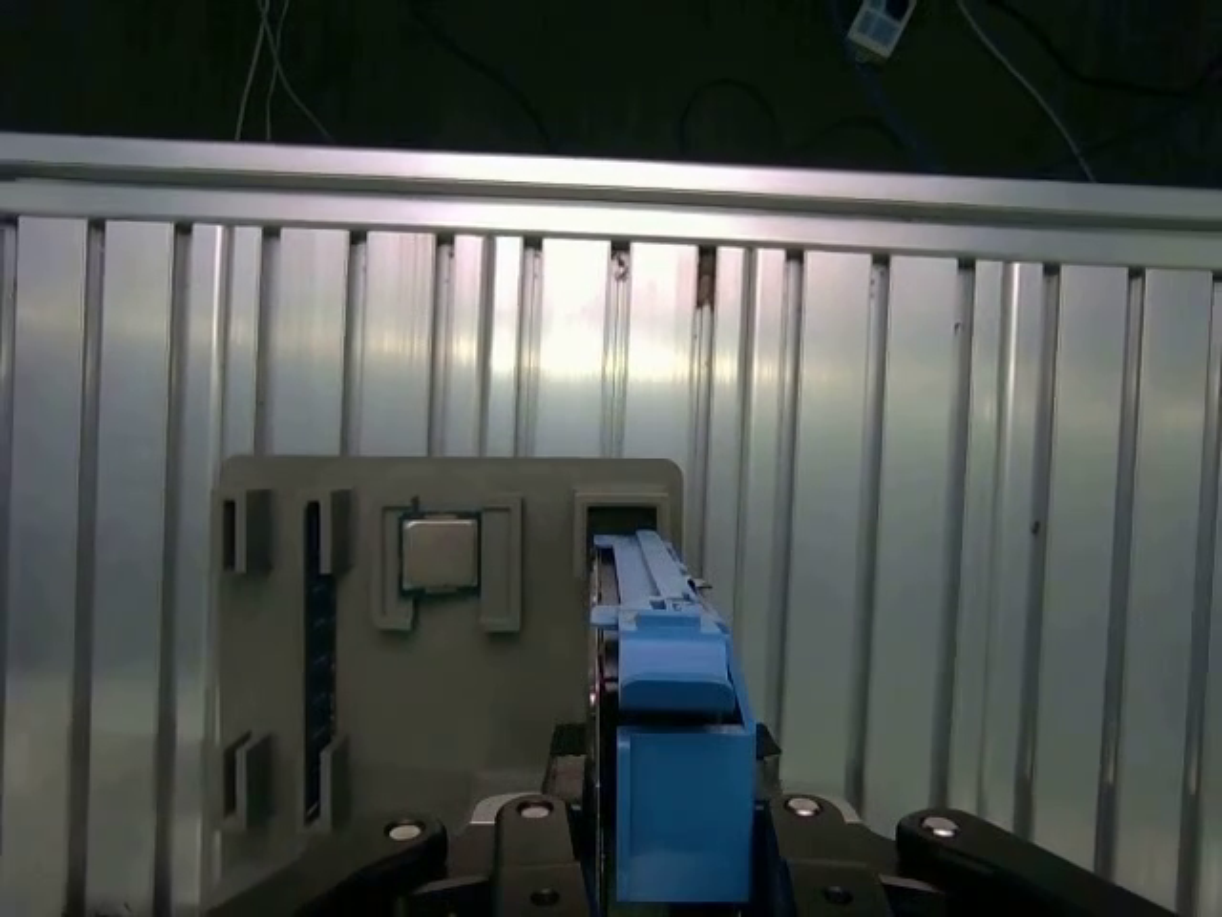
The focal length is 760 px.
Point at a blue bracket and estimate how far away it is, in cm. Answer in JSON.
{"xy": [684, 772], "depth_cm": 11.6}
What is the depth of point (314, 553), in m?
0.320
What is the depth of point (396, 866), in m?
0.099
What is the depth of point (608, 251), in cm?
34.8
